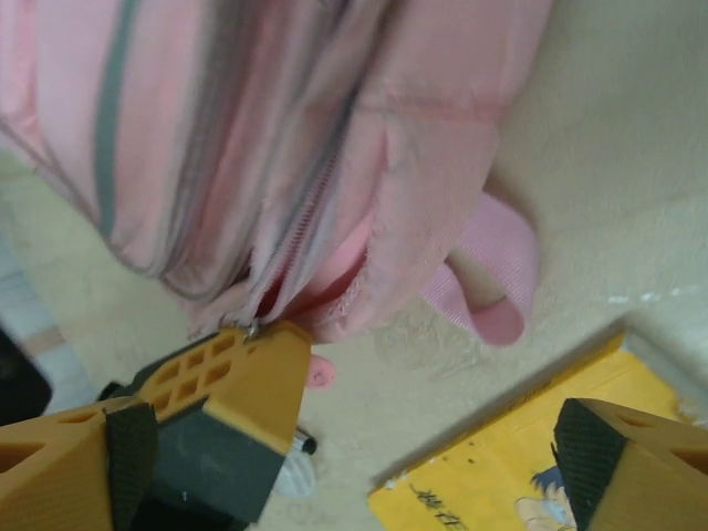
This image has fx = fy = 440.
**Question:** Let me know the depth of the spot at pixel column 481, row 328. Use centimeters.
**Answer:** approx. 19.8 centimeters

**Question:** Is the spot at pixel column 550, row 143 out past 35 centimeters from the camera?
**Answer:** no

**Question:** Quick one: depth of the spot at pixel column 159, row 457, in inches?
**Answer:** approx. 5.5 inches

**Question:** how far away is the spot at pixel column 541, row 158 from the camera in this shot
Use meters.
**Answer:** approx. 0.158 meters

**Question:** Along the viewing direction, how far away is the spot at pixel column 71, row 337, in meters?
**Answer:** approx. 0.620 meters

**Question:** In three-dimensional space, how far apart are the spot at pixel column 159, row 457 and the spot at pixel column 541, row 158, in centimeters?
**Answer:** approx. 16.6 centimeters

